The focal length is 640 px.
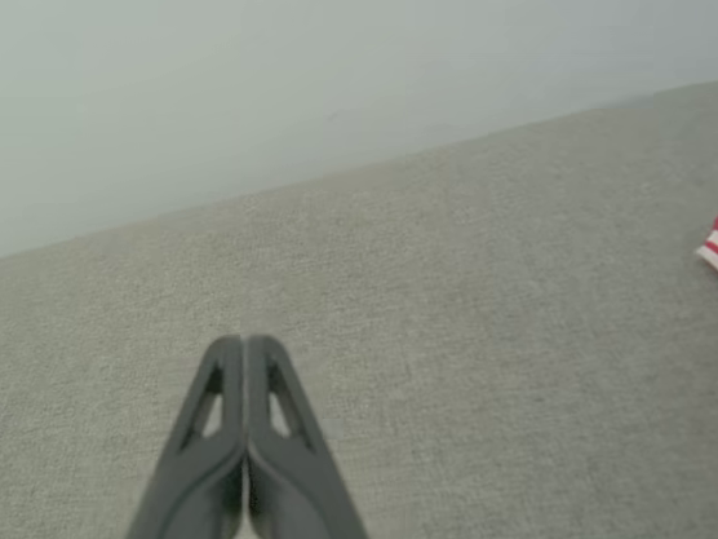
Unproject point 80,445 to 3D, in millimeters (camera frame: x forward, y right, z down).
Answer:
(268, -127, 80)

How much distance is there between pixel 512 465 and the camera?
0.229 metres

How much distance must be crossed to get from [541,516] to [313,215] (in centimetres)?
24.6

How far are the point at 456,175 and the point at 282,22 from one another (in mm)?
262

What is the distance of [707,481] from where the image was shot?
0.216 metres

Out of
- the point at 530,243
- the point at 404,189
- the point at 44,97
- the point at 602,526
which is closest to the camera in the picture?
the point at 602,526

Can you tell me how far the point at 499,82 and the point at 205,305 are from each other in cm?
39.8

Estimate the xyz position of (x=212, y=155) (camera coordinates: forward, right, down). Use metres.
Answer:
(0.635, -0.148, -0.116)

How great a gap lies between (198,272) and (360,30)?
0.316m

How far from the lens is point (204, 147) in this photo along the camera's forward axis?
24.82 inches

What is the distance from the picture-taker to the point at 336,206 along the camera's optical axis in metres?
0.421

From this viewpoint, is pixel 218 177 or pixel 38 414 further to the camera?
pixel 218 177

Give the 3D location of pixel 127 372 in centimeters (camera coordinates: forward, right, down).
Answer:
(30.6, -11.7, 5.2)

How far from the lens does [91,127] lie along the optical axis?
0.609 m

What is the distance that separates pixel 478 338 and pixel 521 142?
0.199m

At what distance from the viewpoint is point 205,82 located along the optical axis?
597 millimetres

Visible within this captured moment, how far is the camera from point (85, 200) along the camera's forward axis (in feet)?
2.129

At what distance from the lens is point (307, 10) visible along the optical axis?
0.577 meters

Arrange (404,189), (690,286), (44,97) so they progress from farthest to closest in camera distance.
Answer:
(44,97) → (404,189) → (690,286)

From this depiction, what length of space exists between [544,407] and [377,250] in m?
0.137

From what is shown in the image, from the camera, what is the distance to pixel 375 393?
0.265m

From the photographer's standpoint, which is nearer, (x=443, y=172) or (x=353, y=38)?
(x=443, y=172)
